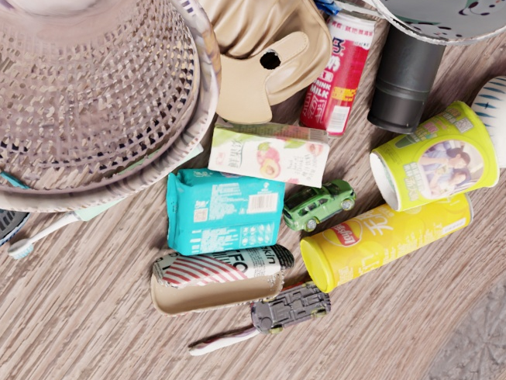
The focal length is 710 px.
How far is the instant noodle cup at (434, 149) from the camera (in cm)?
85.0
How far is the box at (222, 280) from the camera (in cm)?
81.1
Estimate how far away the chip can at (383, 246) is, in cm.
88.4
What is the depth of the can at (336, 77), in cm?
77.4
